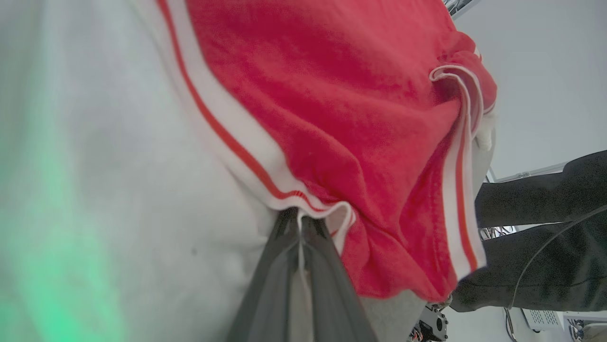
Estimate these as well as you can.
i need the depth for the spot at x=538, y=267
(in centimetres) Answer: I'd say 40.6 cm.
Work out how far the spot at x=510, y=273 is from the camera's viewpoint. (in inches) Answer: Around 16.8 in.
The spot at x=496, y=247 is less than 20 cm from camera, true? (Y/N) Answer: N
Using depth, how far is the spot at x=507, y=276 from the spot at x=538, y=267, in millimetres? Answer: They're about 55 mm apart.
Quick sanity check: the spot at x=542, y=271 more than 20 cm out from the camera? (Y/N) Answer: Y
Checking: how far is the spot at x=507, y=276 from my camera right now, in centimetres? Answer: 42.8 cm, roughly.
